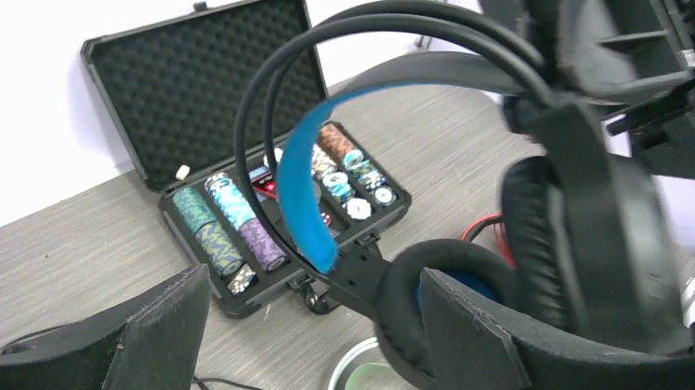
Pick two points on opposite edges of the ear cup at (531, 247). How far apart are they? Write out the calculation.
Physical size ≈ 1.7 cm
Endpoints: (511, 250), (553, 244)
Size in the image = √((553 − 511)² + (250 − 244)²) = 42 px
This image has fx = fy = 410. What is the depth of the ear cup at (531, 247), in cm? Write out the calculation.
Distance from the camera = focal length × physical size ÷ size in the image = 410 × 1.7 ÷ 42 = 16.6 cm
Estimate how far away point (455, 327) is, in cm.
10.9
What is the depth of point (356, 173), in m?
0.643
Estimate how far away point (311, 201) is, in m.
0.245
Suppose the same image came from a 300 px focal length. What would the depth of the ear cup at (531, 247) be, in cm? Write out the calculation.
Distance from the camera = focal length × physical size ÷ size in the image = 300 × 1.7 ÷ 42 = 12.1 cm
